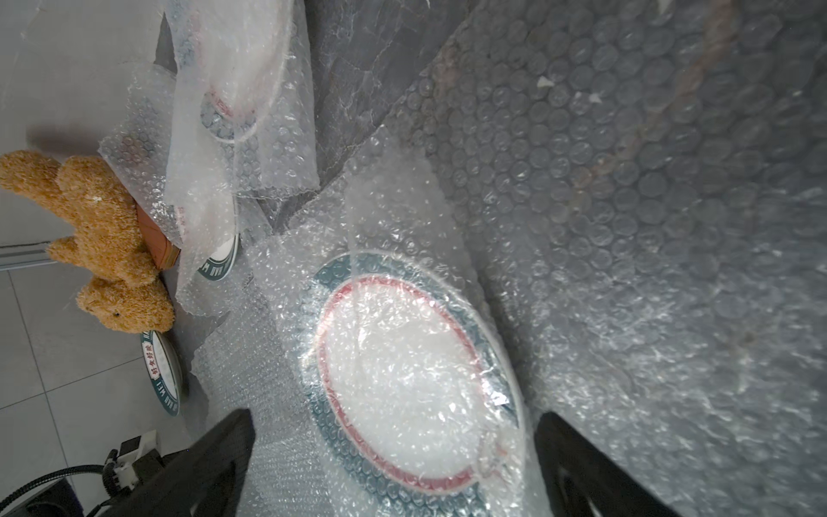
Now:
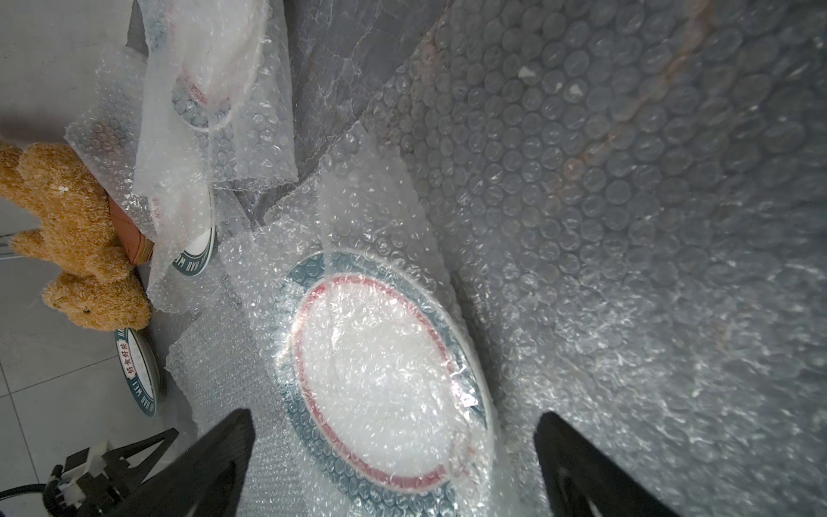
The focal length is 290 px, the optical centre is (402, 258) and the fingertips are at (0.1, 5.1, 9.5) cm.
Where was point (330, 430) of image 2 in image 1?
[355, 431]
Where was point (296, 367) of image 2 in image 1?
[321, 368]
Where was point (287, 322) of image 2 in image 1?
[313, 324]
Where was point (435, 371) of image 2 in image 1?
[464, 369]
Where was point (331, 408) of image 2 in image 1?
[357, 408]
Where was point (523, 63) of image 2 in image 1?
[549, 61]
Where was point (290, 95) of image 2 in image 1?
[312, 107]
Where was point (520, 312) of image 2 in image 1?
[551, 308]
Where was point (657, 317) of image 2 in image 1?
[698, 311]
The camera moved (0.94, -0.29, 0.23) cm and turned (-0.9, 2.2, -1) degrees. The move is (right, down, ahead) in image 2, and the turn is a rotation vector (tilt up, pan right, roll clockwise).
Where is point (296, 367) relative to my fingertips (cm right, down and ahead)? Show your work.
Match in image 1: (321, 368)
Lens distortion: small
With the camera's turn undone = (321, 368) rotated by (0.9, -2.2, 1) degrees = (307, 363)
Shift in x = 307 − 296 = 11 px
Pixels from centre = 307 − 402 = -95 px
Depth = (focal length × move right − pixels from centre × move ahead) ÷ shift = (290 × 0.94 − (-95) × 0.23) ÷ 11 = (272.6 − (-21.85)) ÷ 11 = 294.45 ÷ 11 = 26.8 cm
Right of the camera ≈ -9.7 cm
Down from the camera ≈ 9.4 cm
From the fingertips = (right, down, depth) − fingertips = (-9.7, 9.4, 26.8) − (0.1, 5.1, 9.5) = (-9.8, 4.3, 17.3) cm
Between the fingers? no
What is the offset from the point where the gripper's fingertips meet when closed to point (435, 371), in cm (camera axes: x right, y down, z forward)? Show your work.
Match in image 1: (464, 369)
Lens distortion: small
With the camera's turn undone = (464, 369) rotated by (0.9, -2.2, 1) degrees = (450, 364)
Shift in x = 450 − 435 = 15 px
Pixels from centre = 450 − 402 = 48 px
Depth = (focal length × move right − pixels from centre × move ahead) ÷ shift = (290 × 0.94 − 48 × 0.23) ÷ 15 = (272.6 − 11.04) ÷ 15 = 261.56 ÷ 15 = 17.4 cm
Right of the camera ≈ 2.0 cm
Down from the camera ≈ 6.3 cm
From the fingertips = (right, down, depth) − fingertips = (2.0, 6.3, 17.4) − (0.1, 5.1, 9.5) = (1.9, 1.2, 7.9) cm
Between the fingers? no
